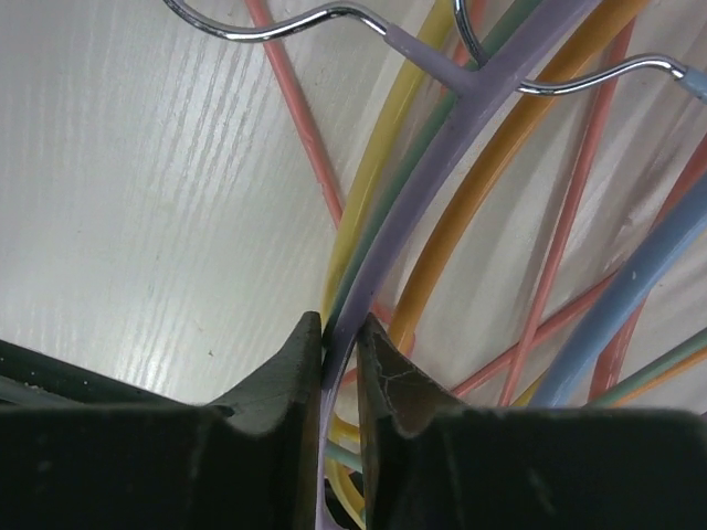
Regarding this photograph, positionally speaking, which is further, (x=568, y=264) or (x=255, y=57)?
(x=568, y=264)

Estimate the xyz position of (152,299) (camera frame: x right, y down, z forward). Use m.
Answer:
(-0.081, 0.014, 0.190)

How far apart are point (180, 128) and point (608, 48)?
137mm

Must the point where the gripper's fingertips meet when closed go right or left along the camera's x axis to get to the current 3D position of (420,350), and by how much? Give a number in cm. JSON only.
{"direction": "right", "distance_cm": 3.2}

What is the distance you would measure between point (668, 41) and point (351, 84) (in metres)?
0.095

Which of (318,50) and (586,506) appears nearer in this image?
(586,506)

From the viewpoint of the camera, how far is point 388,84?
0.494 feet

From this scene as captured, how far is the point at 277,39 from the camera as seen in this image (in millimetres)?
146

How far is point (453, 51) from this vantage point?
0.472 feet

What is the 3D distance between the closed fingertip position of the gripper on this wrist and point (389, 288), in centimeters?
3.9

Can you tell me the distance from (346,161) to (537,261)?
0.258 ft

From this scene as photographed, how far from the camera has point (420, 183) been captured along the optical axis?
0.108 m

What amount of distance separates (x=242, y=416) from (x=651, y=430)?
0.176ft

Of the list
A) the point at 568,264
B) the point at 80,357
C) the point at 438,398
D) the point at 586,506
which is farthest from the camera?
the point at 80,357

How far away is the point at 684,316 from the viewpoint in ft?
0.603

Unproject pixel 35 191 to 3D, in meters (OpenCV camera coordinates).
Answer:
(-0.116, -0.027, 0.171)

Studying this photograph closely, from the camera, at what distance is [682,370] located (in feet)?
0.627

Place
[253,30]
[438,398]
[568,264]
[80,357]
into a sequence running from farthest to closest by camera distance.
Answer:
[80,357] → [568,264] → [253,30] → [438,398]

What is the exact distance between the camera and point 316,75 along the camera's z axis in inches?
5.91

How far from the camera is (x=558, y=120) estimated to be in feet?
0.504

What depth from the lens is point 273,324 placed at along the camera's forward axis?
19.2 cm

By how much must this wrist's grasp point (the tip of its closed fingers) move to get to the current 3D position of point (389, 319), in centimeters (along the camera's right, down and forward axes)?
(1.8, 0.4, 3.9)

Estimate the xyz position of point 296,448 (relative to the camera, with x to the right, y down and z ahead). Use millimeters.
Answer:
(-8, 26, 68)

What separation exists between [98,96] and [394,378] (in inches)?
5.36

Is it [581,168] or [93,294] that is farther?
[93,294]

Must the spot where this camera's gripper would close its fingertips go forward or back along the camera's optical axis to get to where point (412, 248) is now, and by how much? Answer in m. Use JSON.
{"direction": "forward", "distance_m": 0.027}

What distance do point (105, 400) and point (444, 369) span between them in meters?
0.158
